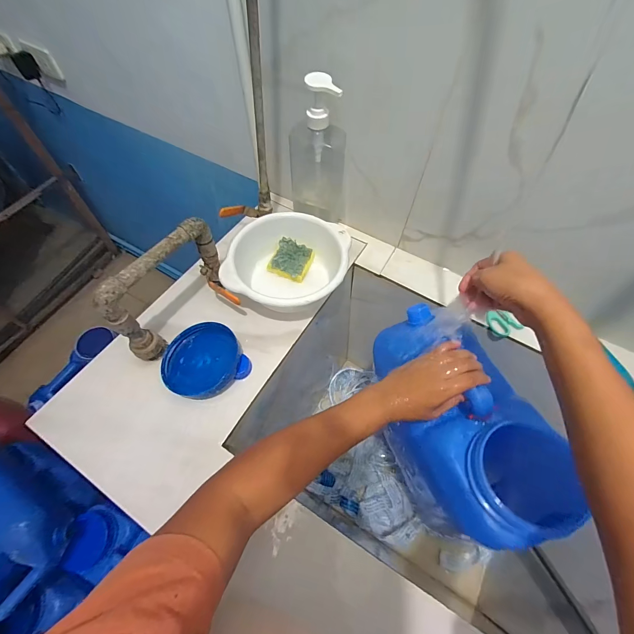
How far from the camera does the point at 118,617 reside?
185 millimetres

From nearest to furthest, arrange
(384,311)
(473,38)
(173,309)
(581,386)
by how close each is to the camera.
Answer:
(581,386)
(473,38)
(173,309)
(384,311)

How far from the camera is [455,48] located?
1.262 ft

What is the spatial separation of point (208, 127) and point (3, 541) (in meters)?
1.212

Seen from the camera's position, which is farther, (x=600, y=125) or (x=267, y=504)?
(x=600, y=125)

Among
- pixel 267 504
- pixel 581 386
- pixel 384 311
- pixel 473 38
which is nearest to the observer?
pixel 581 386

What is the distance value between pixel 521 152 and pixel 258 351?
0.479 metres

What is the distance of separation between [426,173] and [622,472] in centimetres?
45.4

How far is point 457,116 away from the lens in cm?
43.3

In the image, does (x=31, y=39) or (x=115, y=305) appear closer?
(x=115, y=305)

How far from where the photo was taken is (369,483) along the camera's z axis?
801 millimetres

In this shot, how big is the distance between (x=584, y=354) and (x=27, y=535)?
1058 millimetres

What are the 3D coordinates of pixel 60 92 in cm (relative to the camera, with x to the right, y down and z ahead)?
(-80.1, -70.2, 98.4)

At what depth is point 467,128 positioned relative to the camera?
435mm

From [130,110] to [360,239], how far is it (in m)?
0.832

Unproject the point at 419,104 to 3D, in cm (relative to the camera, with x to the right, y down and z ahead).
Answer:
(14.8, -30.7, 45.4)

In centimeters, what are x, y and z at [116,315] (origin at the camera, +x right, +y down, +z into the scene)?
(-26.8, -0.2, 42.1)

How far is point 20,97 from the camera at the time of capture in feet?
3.689

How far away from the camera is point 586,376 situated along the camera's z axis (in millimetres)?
257

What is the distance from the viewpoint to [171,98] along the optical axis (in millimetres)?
961

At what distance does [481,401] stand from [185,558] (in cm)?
35.4

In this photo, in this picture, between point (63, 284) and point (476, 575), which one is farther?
point (63, 284)

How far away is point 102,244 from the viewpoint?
1.692 metres
